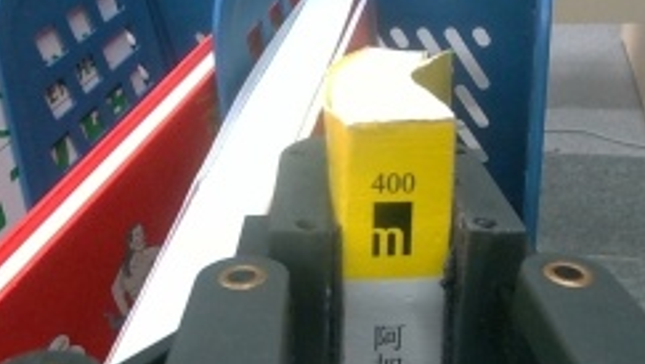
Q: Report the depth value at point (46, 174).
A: 20.6 centimeters
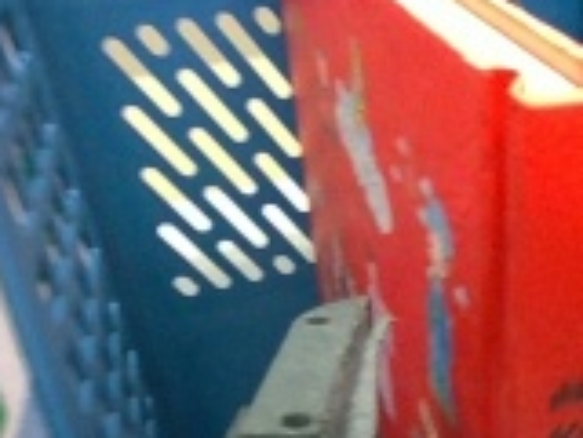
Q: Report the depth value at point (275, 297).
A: 27.5 centimeters
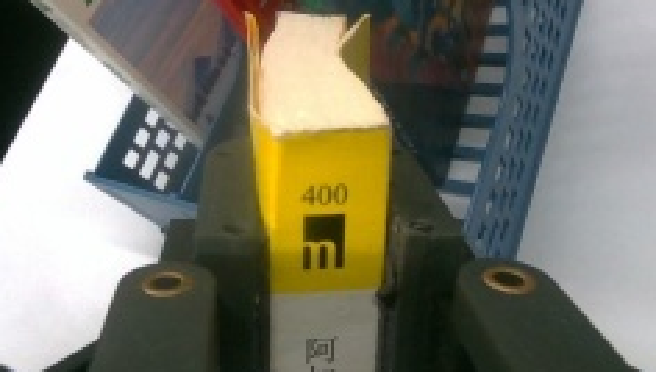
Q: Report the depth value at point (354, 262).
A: 8.5 centimeters
